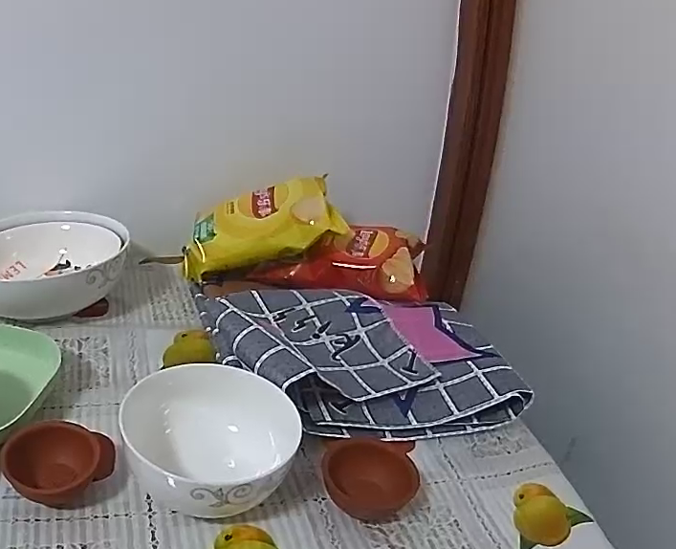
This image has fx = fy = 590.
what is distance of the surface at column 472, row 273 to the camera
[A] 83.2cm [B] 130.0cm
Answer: A
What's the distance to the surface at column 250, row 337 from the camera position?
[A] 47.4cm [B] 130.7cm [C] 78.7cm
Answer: A
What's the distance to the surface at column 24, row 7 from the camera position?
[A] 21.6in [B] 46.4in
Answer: A
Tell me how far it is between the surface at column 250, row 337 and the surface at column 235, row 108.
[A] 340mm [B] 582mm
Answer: A
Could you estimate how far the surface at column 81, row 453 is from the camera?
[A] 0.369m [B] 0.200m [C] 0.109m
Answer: A
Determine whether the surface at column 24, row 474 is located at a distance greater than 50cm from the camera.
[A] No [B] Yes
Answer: A
